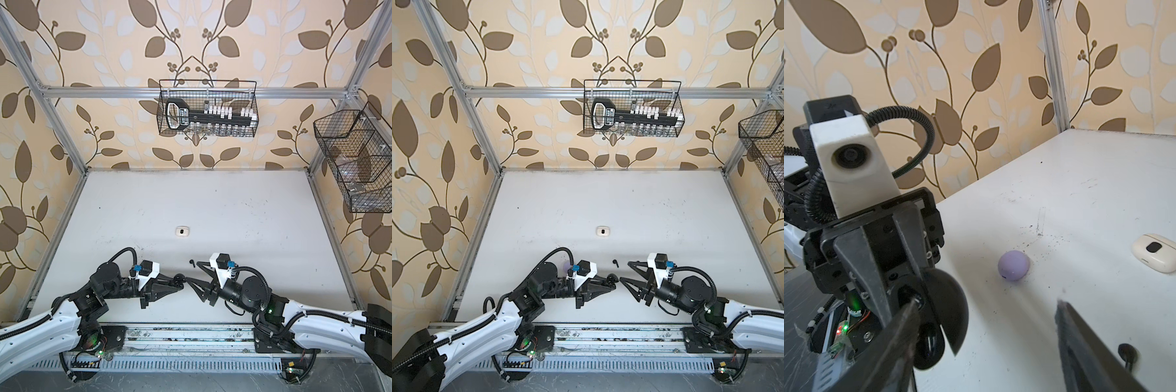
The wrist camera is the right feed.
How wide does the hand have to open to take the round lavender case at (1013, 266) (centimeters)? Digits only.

4.7

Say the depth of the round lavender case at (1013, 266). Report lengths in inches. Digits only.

13.5

